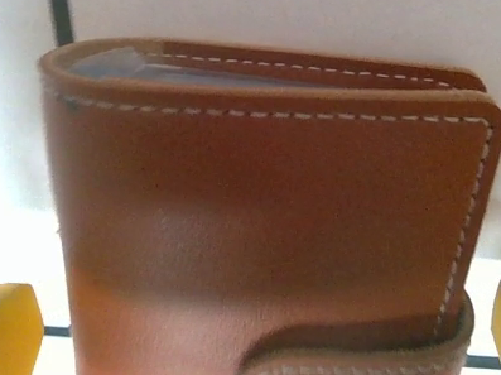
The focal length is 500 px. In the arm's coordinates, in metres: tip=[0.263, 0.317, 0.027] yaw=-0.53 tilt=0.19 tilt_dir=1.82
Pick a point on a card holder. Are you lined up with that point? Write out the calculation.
Card holder: pixel (266, 231)
Spot straight below the gripper: (264, 306)
Offset right in the picture ≈ 0.003 m
Offset up in the picture ≈ 0.023 m
Picture right, in the arm's axes = (cos(yaw), sin(yaw)) = (cos(-0.53), sin(-0.53)) = (0.863, -0.506)
Picture up, in the arm's axes = (-sin(yaw), cos(yaw)) = (0.506, 0.863)
Move = offset right × picture right + offset up × picture up = 0.003 × (0.863, -0.506) + 0.023 × (0.506, 0.863) = (0.014, 0.018) m
Goal = tip + move = (0.263, 0.317) + (0.014, 0.018) = (0.277, 0.335) m
Length of the move = √(0.014² + 0.018²) = 0.023 m
Lined up (within 0.02 m)? 0.023 ≥ 0.02, so no
